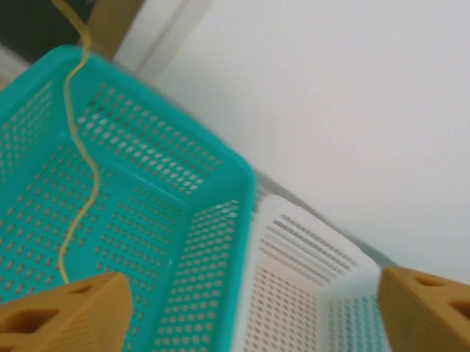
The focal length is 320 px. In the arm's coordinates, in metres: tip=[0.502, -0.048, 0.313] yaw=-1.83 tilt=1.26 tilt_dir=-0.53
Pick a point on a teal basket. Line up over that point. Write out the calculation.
Teal basket: pixel (165, 224)
Spot straight below the gripper: below the picture
Gap right in the picture ≈ 0.091 m
Gap up in the picture ≈ 0.174 m
Picture right, in the arm's axes = (cos(yaw), sin(yaw)) = (cos(-1.83), sin(-1.83)) = (-0.256, -0.967)
Picture up, in the arm's axes = (-sin(yaw), cos(yaw)) = (0.967, -0.256)
Move = gap right × picture right + gap up × picture up = 0.091 × (-0.256, -0.967) + 0.174 × (0.967, -0.256) = (0.145, -0.133) m
Target = tip + move = (0.502, -0.048) + (0.145, -0.133) = (0.647, -0.181) m
Length of the move = √(0.145² + (-0.133)²) = 0.197 m
Lined up before moving (within 0.02 m)? 0.197 ≥ 0.02, so no
